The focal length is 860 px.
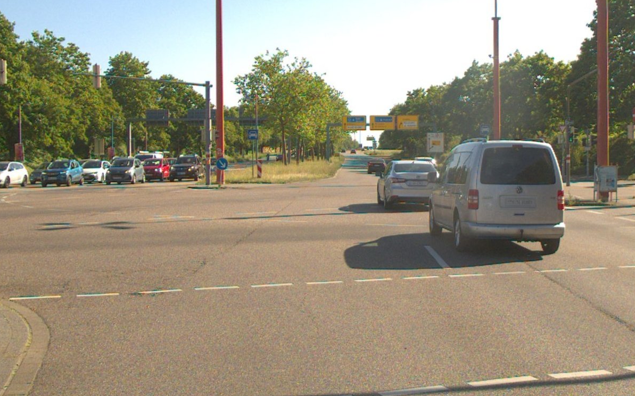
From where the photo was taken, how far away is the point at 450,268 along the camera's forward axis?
40.4 feet

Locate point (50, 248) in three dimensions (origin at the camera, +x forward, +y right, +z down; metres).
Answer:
(14.91, -4.55, 0.82)

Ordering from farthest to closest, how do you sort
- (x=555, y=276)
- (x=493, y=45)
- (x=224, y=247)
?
(x=493, y=45)
(x=224, y=247)
(x=555, y=276)

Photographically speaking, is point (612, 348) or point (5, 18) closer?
point (612, 348)

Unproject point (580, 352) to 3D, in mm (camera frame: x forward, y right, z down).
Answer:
(7035, 2163, 1212)

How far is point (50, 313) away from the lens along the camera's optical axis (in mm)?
8907

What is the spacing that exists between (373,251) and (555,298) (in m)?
4.94

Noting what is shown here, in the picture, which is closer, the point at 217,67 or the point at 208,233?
the point at 208,233

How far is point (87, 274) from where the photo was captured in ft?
38.8

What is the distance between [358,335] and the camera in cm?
790

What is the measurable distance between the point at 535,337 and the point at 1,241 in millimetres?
11428

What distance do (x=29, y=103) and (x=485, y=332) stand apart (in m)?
66.7

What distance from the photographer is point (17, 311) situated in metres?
9.05

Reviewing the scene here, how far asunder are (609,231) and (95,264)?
11.0 metres

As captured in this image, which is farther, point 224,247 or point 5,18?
point 5,18

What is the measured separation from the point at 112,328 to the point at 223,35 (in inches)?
1616

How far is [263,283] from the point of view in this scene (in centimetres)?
1084

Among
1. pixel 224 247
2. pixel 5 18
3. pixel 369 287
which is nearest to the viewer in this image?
pixel 369 287

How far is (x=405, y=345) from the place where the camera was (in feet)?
24.0

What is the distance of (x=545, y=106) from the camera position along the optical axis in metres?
73.0

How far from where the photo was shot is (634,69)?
6155cm

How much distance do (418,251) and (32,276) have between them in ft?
20.1

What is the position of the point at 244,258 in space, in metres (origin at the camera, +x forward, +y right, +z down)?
(13.53, -1.13, 0.89)
